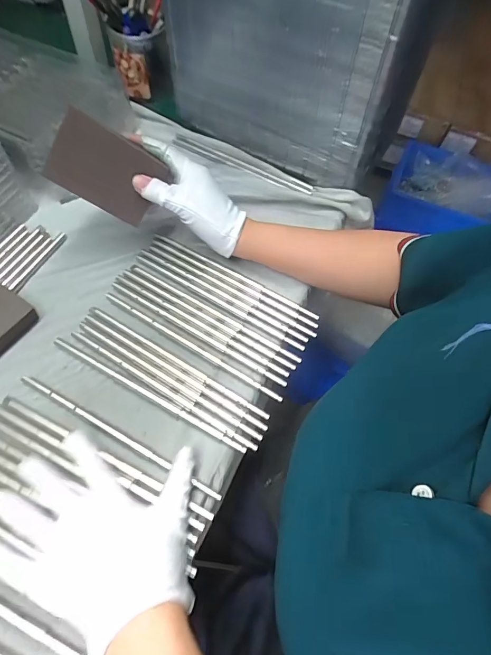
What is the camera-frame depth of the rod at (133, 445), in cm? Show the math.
Edges: (23, 377), (220, 498)
Real size parallel to the image plane ~ 20.3 cm
Size in the image = sqrt((220 - 23)**2 + (498 - 377)**2) = 231 px
Focal length ~ 390 px
Depth = focal length * real size / size in the image = 390 * 20.3 / 231 = 34.3 cm
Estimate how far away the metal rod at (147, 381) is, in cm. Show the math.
Edges: (58, 339), (246, 450)
Real size parallel to the image plane ~ 20.3 cm
Size in the image = sqrt((246 - 58)**2 + (450 - 339)**2) = 218 px
Depth = focal length * real size / size in the image = 390 * 20.3 / 218 = 36.3 cm
